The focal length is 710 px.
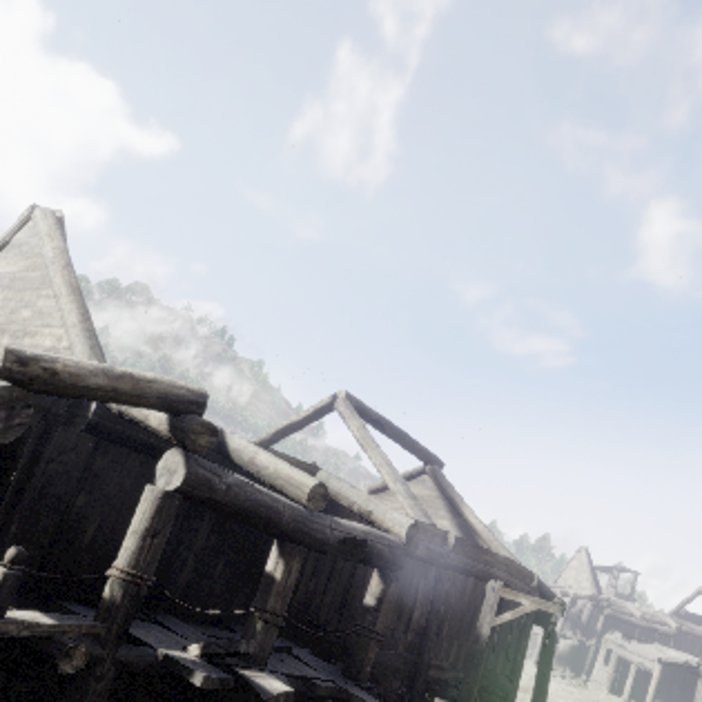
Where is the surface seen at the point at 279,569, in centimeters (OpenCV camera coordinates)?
(-98, 303, 931)

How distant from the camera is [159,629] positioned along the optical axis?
9124mm

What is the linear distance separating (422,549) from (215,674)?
27.8 ft

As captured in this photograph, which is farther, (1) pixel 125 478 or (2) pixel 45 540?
(1) pixel 125 478

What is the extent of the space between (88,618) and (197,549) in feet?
10.6

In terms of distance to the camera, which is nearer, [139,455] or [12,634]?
[12,634]

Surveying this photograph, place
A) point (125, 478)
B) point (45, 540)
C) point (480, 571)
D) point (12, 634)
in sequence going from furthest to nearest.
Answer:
point (480, 571)
point (125, 478)
point (45, 540)
point (12, 634)

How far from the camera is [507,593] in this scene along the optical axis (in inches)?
543

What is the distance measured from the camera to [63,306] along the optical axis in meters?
11.4

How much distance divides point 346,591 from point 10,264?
356 inches

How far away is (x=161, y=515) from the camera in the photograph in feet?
25.9

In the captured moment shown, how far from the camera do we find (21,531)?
29.1ft

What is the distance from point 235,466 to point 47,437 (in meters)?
2.91

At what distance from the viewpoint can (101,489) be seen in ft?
32.0

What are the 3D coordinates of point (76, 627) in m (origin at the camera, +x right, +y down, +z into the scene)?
(-2.89, 2.94, 7.06)

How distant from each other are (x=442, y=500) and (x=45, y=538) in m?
15.1

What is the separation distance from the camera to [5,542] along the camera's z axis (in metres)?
8.87

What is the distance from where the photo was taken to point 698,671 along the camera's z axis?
3323 centimetres

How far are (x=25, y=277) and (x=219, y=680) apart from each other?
28.6 feet

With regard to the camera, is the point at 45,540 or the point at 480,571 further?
the point at 480,571

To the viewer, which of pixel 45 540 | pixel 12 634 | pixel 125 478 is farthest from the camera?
pixel 125 478

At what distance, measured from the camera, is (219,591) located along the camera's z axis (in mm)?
11169

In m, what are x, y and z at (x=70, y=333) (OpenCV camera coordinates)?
(-4.29, -0.16, 10.93)
